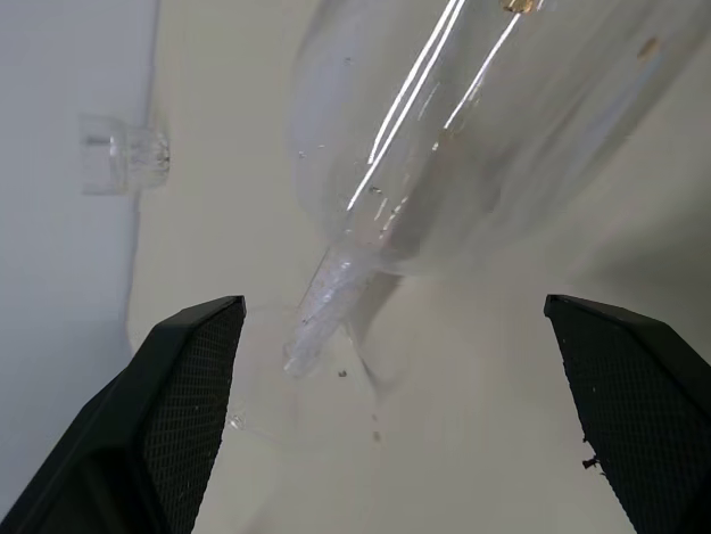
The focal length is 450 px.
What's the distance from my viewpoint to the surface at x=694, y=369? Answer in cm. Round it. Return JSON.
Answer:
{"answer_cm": 7}
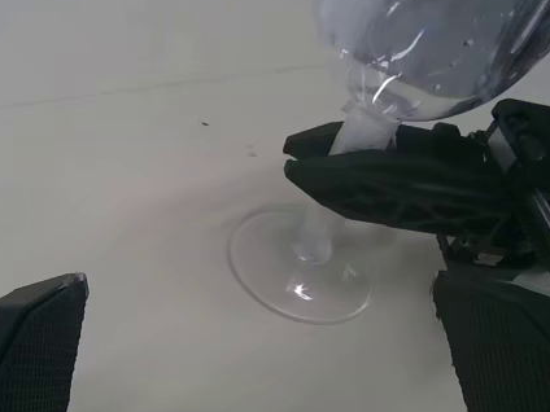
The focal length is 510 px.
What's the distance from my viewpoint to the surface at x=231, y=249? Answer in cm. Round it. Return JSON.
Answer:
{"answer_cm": 23}
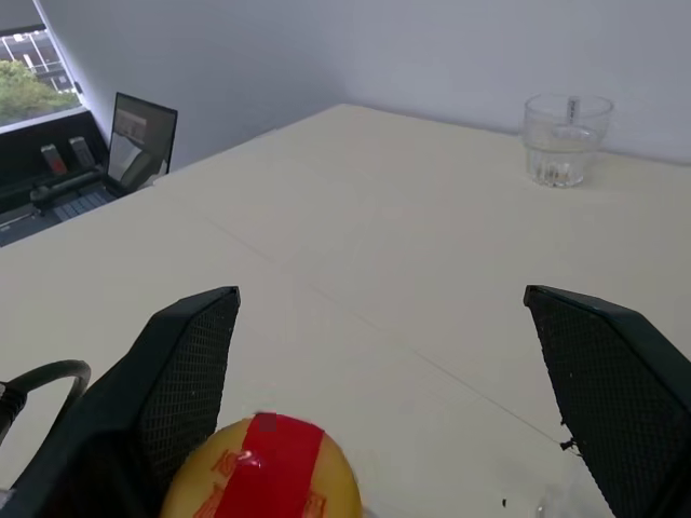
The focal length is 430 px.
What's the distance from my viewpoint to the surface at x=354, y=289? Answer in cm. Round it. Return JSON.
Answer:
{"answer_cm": 36}
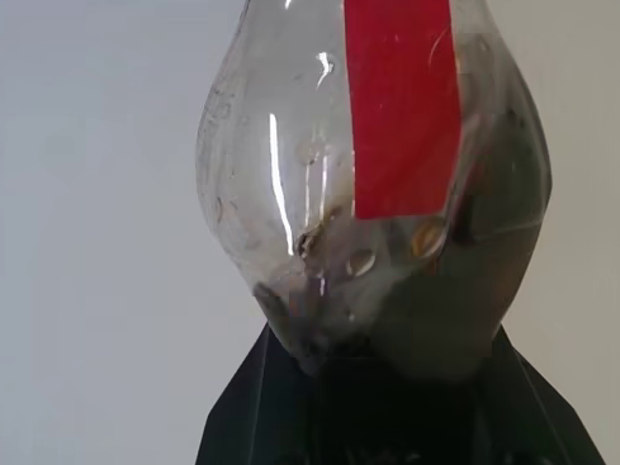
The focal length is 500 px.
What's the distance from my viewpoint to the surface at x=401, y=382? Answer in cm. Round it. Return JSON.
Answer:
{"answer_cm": 6}
